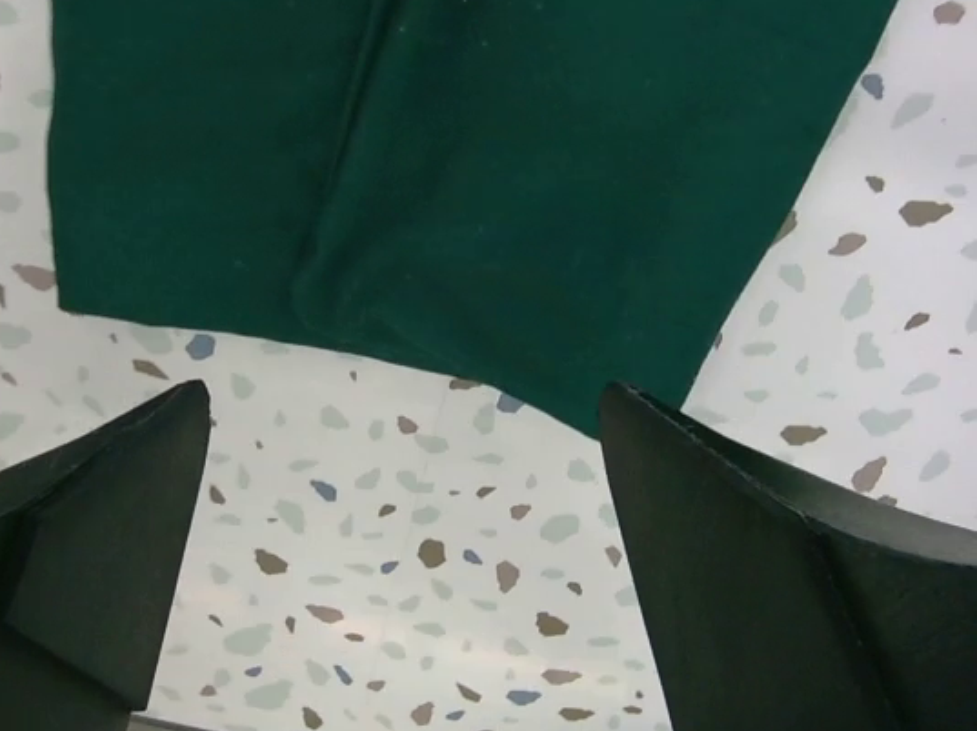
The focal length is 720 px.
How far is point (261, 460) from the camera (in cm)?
35.2
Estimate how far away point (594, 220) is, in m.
0.25
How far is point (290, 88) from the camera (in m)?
0.25
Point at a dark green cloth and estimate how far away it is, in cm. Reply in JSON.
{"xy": [486, 122], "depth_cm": 24.5}
